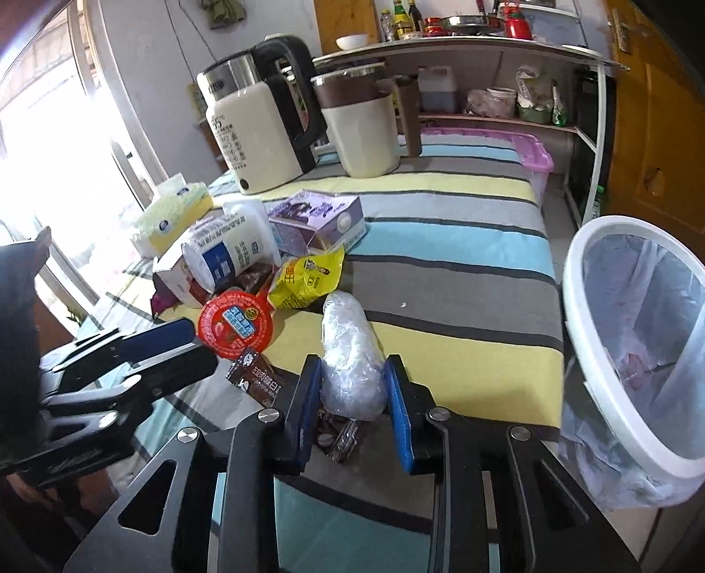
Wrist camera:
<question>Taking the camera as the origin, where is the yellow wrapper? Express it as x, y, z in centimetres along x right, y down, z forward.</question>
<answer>(-2.8, -1.0, 16.7)</answer>
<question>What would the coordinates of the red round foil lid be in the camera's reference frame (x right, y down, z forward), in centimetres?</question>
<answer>(-7.0, 1.5, 15.2)</answer>
